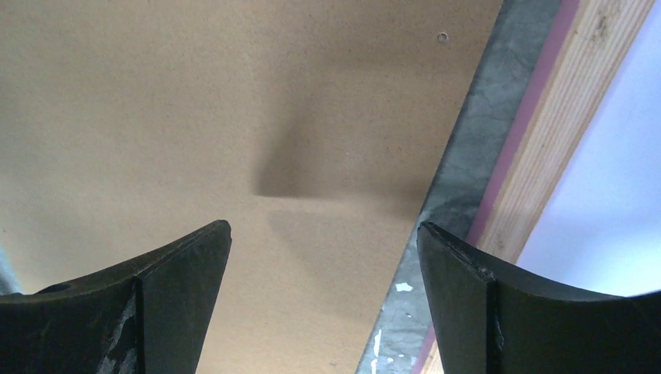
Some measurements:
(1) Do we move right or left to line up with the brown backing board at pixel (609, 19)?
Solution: I'd say right.
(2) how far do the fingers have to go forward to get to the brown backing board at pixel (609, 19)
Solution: 1.7cm in the pointing direction.
